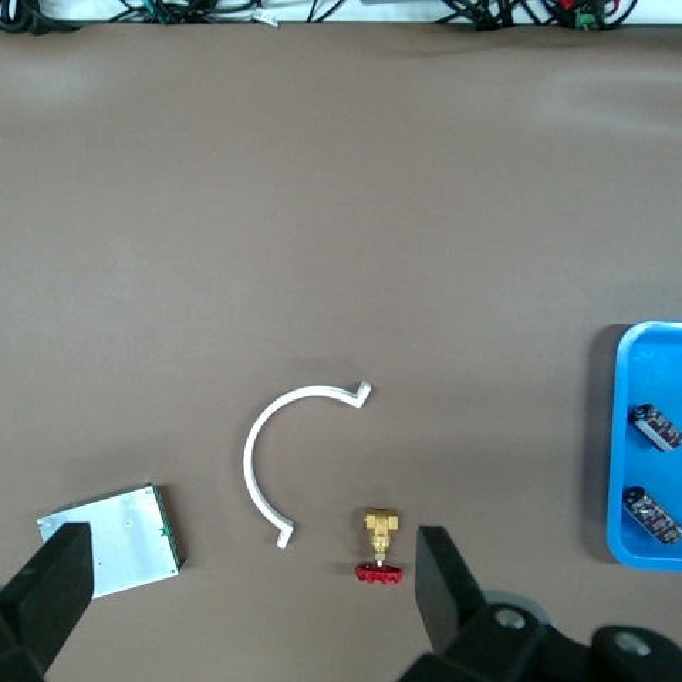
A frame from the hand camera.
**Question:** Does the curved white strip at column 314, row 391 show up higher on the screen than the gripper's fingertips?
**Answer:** Yes.

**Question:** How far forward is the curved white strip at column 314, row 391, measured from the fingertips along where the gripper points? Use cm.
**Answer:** 43.2 cm or so.

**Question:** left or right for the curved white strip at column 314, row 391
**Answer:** The curved white strip at column 314, row 391? right.

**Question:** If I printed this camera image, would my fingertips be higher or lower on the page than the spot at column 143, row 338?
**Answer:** The fingertips are lower in the camera image.

